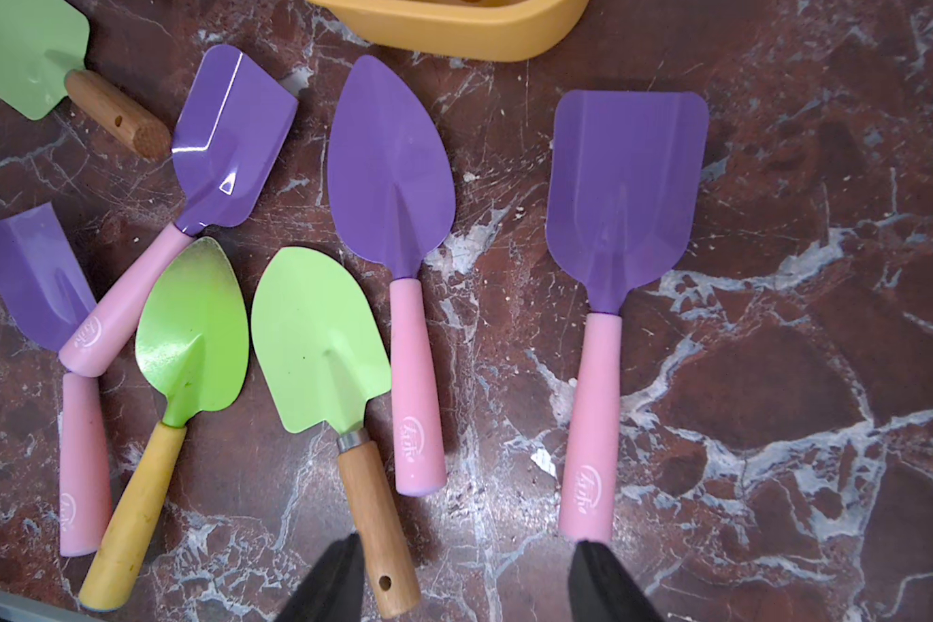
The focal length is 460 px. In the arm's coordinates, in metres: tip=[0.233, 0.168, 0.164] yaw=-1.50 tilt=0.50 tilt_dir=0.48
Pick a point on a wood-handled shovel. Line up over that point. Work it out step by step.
Wood-handled shovel: at (320, 339)
Where the gripper would land: (529, 395)
Offset right in the picture ≈ -0.120 m
Offset up in the picture ≈ 0.026 m
Picture right, in the arm's axes = (cos(yaw), sin(yaw)) = (cos(-1.50), sin(-1.50)) = (0.071, -0.997)
Picture up, in the arm's axes = (-sin(yaw), cos(yaw)) = (0.997, 0.071)
Move = offset right * picture right + offset up * picture up = -0.120 * (0.071, -0.997) + 0.026 * (0.997, 0.071) = (0.017, 0.121) m
Target = tip + move = (0.233, 0.168) + (0.017, 0.121) = (0.250, 0.289) m
Length of the move = sqrt(0.017^2 + 0.121^2) = 0.122 m
Lined up before moving (within 0.02 m)? 0.122 >= 0.02, so no
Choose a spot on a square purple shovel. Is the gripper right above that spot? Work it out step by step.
Square purple shovel: at (617, 198)
Where the gripper would land: (529, 395)
Offset right in the picture ≈ 0.044 m
Offset up in the picture ≈ 0.096 m
Picture right, in the arm's axes = (cos(yaw), sin(yaw)) = (cos(-1.50), sin(-1.50)) = (0.071, -0.997)
Picture up, in the arm's axes = (-sin(yaw), cos(yaw)) = (0.997, 0.071)
Move = offset right * picture right + offset up * picture up = 0.044 * (0.071, -0.997) + 0.096 * (0.997, 0.071) = (0.099, -0.037) m
Target = tip + move = (0.233, 0.168) + (0.099, -0.037) = (0.332, 0.131) m
Length of the move = sqrt(0.099^2 + (-0.037)^2) = 0.106 m
Lined up (within 0.02 m)? 0.106 >= 0.02, so no
